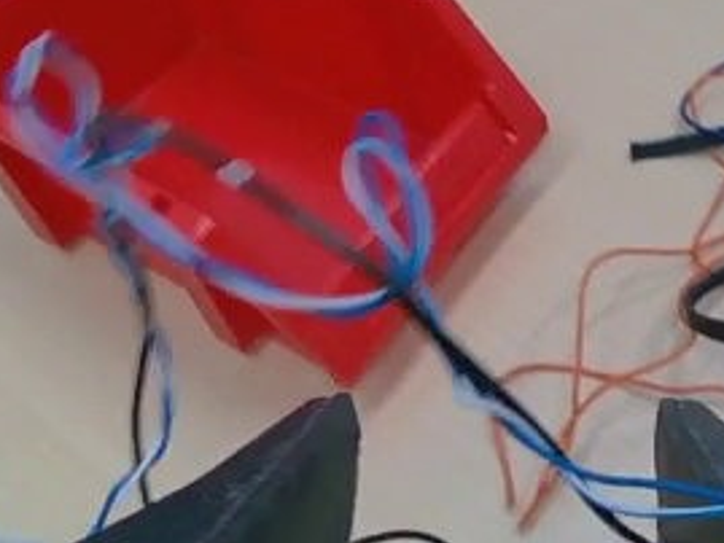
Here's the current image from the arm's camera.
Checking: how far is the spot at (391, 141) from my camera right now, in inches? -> It's roughly 15.9 inches from the lens.
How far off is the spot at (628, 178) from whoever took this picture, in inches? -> 15.0 inches from the camera.
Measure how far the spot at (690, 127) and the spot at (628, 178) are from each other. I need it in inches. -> Somewhere around 1.3 inches.
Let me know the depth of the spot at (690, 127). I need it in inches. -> Looks like 15.3 inches.
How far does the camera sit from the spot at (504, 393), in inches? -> Depth: 13.1 inches.
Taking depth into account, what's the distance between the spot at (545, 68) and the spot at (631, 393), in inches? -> About 5.9 inches, straight-line.
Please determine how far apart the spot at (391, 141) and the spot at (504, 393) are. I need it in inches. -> Looks like 4.7 inches.
